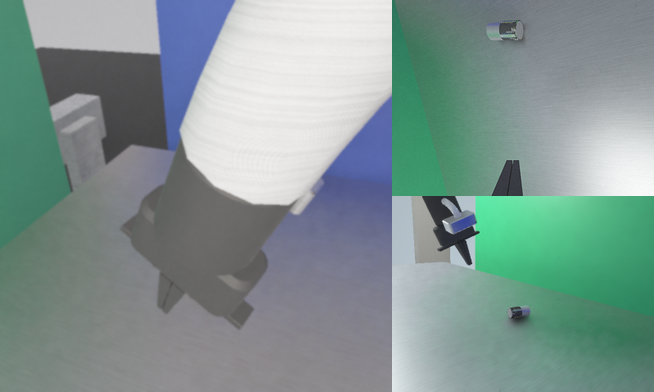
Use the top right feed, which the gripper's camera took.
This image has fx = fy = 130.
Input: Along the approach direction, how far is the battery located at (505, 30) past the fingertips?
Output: Approximately 10.5 centimeters.
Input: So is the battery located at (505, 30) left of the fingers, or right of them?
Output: Left, judging by the image.
